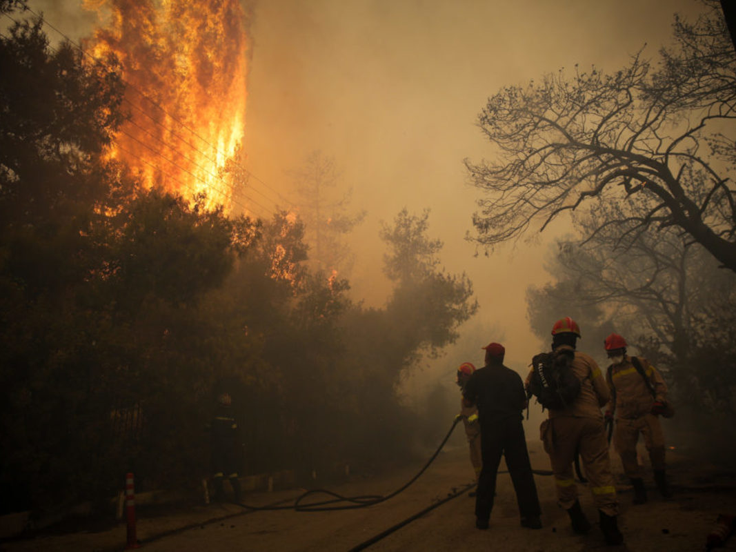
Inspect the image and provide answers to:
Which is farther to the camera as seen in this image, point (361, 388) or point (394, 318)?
point (394, 318)

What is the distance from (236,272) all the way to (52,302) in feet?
19.8

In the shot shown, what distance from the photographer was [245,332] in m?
11.3

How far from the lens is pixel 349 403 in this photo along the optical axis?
15759 mm

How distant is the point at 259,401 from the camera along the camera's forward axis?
12912mm

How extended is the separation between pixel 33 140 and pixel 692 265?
109 feet

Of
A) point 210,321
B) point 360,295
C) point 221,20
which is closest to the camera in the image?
point 210,321

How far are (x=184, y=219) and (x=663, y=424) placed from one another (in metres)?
23.4

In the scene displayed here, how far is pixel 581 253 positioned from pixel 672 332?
35.3 ft

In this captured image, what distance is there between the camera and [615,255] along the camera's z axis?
1147 inches

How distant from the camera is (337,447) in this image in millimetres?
15785

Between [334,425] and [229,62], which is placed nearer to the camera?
[334,425]

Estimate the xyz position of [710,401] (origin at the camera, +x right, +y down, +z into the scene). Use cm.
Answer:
(1218, 448, 1581)

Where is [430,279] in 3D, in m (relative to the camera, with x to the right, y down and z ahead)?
(3.70, 0.23, 26.40)

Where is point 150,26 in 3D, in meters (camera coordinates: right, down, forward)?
(-12.44, -14.26, 25.11)

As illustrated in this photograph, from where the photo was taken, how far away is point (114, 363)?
827cm

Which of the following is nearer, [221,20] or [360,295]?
[221,20]

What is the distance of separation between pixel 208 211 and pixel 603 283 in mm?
20944

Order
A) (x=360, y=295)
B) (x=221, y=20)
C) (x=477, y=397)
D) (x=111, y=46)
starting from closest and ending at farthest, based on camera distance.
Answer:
(x=477, y=397) < (x=111, y=46) < (x=221, y=20) < (x=360, y=295)

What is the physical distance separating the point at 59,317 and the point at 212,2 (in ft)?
93.2

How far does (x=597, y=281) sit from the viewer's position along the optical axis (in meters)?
25.1

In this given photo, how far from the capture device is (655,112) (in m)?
11.1

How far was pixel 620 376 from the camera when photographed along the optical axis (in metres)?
7.20
